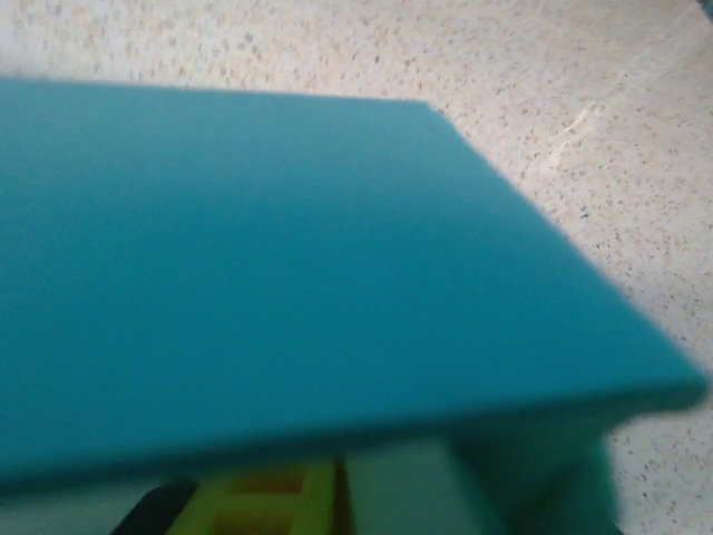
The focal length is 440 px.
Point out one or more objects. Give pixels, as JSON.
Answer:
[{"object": "raised panel", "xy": [280, 256]}]

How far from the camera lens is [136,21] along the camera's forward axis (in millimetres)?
202

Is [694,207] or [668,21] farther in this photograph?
[668,21]

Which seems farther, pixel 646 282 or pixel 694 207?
pixel 694 207

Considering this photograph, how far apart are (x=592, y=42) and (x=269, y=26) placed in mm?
274

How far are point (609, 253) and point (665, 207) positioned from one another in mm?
78

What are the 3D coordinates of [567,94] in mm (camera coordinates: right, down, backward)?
(147, -125, -303)

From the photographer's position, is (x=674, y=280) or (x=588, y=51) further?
(x=588, y=51)

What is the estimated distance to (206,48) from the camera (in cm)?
20.9

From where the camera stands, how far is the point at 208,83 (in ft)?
0.654

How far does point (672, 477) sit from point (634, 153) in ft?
0.691

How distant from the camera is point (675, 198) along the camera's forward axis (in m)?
0.290

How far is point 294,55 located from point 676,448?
265mm

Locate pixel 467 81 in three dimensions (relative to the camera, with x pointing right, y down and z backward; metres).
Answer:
(0.068, -0.118, -0.268)

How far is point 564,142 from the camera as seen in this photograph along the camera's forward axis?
0.275 metres

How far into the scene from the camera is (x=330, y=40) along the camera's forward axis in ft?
0.797

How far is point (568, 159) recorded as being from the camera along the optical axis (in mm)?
269

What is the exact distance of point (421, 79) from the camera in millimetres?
255
